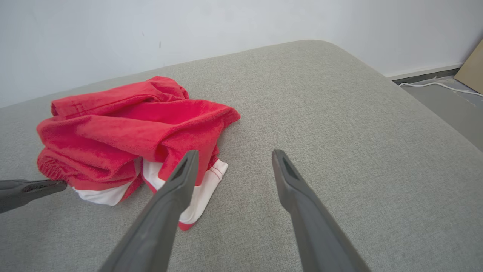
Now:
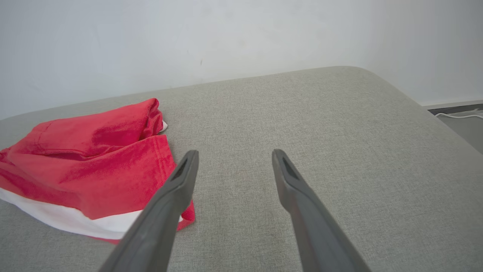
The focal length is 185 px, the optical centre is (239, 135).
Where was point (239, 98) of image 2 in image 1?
[199, 79]
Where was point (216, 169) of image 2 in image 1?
hidden
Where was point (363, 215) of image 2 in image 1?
[322, 182]
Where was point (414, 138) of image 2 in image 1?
[371, 104]
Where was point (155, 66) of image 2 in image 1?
[109, 53]
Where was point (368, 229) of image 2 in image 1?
[327, 195]
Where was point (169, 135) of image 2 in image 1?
hidden
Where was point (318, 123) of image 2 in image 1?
[279, 97]
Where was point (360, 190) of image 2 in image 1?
[319, 158]
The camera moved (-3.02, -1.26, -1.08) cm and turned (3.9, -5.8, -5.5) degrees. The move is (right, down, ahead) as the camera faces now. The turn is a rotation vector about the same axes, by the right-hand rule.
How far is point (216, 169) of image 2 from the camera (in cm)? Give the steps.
Same point in image 1: hidden, so can't triangulate
Depth by eye ≈ 23.9 cm
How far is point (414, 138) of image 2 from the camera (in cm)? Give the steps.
Same point in image 1: (371, 104)
Lens distortion: too large to triangulate
Depth by eye ≈ 25.6 cm
